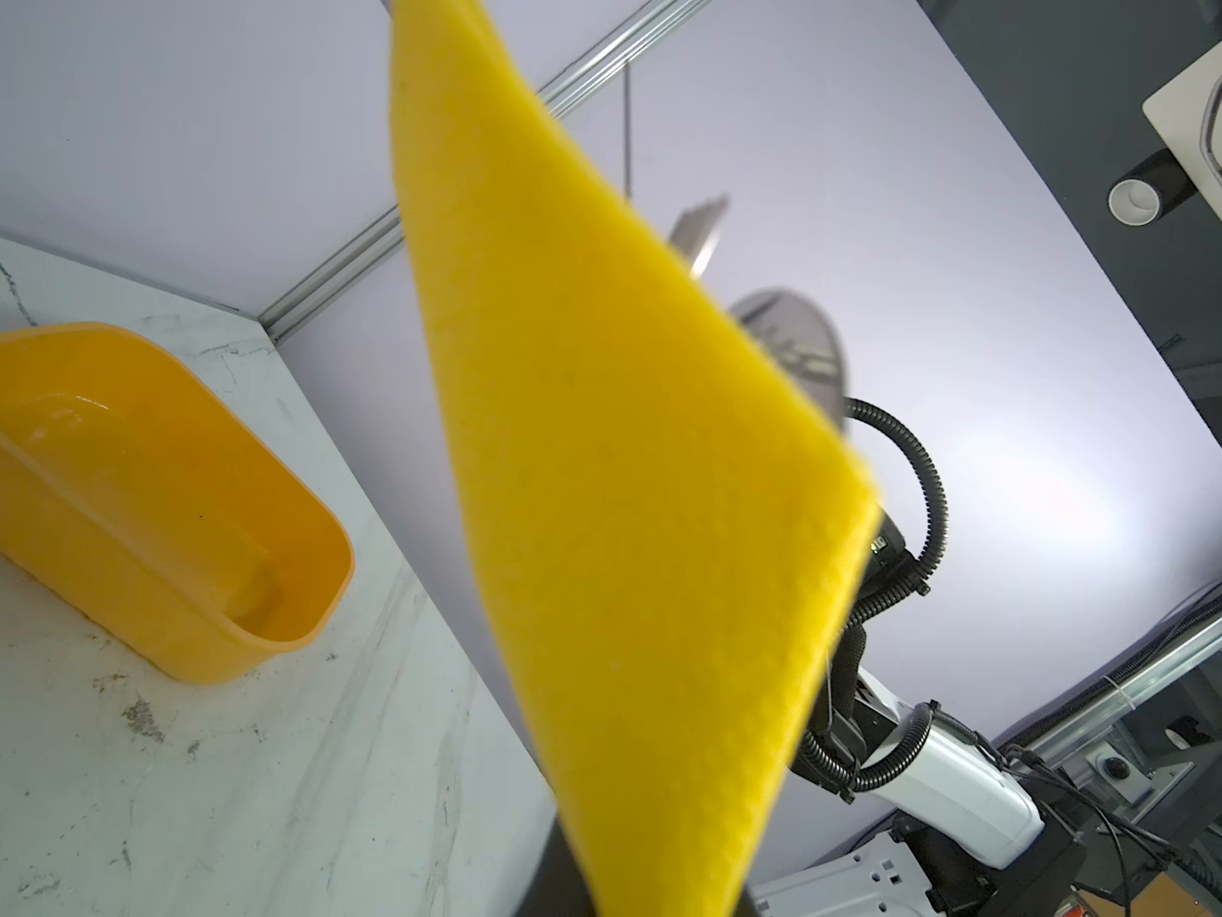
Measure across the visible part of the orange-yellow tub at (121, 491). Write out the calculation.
True size ≈ 16.9 cm
Opposite edges: (60, 597), (210, 390)
Size in pixels = √((210 − 60)² + (597 − 390)²) = 256 px
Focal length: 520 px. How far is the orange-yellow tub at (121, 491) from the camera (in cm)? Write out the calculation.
Depth = focal length × true size ÷ size in pixels = 520 × 16.9 ÷ 256 = 34.3 cm
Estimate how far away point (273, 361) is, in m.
0.648
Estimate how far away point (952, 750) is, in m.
0.317
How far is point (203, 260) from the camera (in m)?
0.584
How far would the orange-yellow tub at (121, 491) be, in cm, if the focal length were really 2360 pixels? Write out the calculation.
Depth = focal length × true size ÷ size in pixels = 2360 × 16.9 ÷ 256 = 155.8 cm
